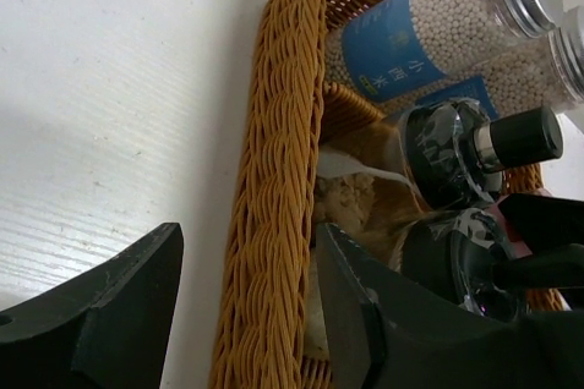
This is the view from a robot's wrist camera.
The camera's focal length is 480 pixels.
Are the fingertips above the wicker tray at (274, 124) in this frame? no
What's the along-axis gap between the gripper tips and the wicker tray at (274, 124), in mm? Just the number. 112
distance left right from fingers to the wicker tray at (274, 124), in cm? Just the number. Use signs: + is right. +1.1
